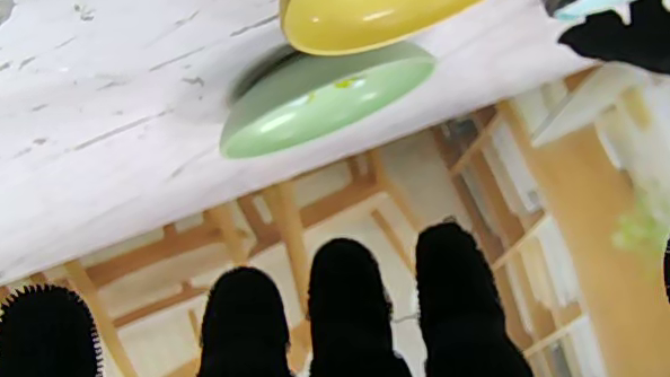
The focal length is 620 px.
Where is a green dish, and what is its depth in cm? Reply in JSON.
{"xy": [272, 108], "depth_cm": 22.4}
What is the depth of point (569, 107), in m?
0.741
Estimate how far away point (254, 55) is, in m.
0.216
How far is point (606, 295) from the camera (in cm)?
75.9
